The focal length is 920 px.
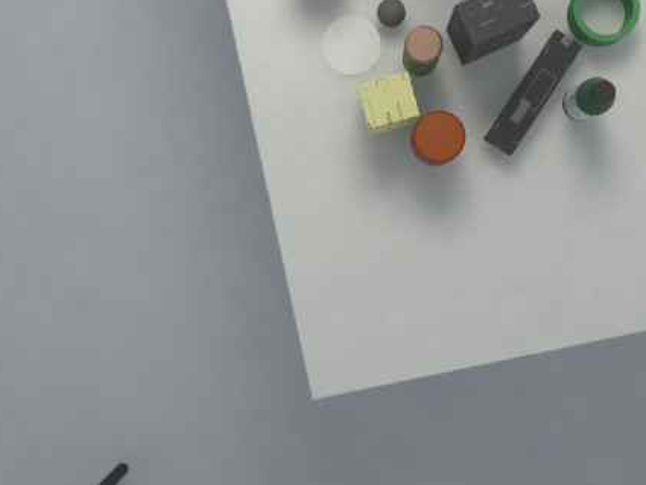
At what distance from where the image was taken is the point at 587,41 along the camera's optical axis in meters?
1.334

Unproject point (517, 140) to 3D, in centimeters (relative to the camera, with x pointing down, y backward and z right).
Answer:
(-14.9, -132.7, 28.4)

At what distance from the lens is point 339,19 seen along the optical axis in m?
1.371

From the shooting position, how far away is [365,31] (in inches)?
53.89

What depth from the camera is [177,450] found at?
2.083m

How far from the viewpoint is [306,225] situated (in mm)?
1392

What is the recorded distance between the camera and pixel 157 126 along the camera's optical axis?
6.737ft

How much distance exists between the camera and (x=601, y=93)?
120.6 cm

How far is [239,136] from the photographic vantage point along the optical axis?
2.042 metres

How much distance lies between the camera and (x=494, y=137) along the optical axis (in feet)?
4.360
